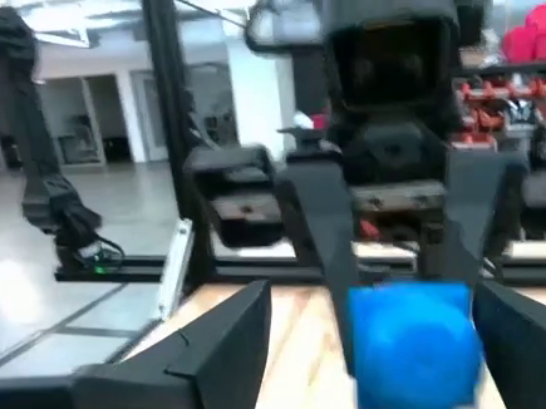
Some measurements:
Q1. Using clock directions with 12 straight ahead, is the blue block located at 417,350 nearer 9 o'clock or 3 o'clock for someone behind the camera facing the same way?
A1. 3 o'clock

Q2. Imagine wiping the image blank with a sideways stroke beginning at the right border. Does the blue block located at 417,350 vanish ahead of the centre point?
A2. yes

